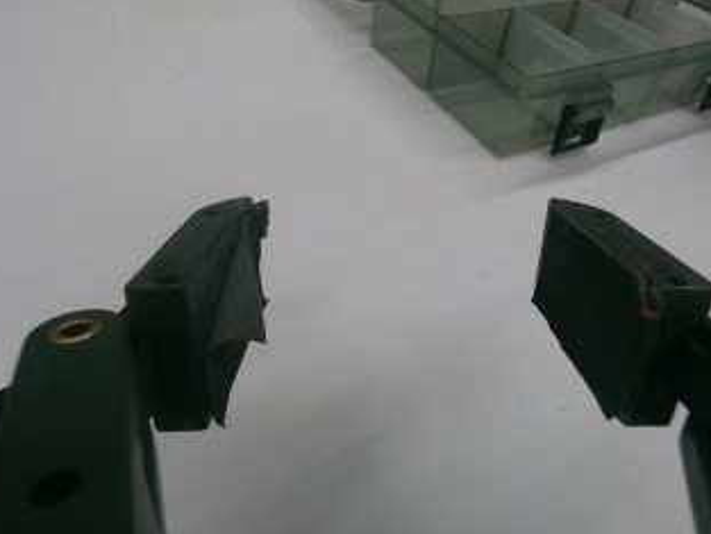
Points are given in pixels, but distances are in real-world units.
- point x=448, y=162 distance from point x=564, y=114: 5.4 cm
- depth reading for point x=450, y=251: 18.4 cm
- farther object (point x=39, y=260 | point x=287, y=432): point x=39, y=260
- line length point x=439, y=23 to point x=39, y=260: 19.2 cm
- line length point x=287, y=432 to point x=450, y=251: 9.0 cm
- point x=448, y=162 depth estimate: 22.2 cm
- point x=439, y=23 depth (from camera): 22.7 cm
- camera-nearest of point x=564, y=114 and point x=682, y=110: point x=564, y=114
